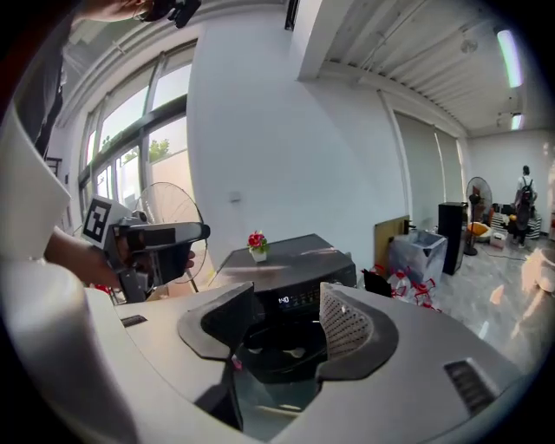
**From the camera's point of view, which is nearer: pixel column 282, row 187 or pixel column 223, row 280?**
Pixel column 223, row 280.

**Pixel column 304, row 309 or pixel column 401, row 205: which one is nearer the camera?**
Pixel column 304, row 309.

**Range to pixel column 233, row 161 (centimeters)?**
105.2 cm.

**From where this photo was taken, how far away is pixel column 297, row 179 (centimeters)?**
113.4 cm.

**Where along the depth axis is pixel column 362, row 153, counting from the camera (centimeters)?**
117.0 cm.

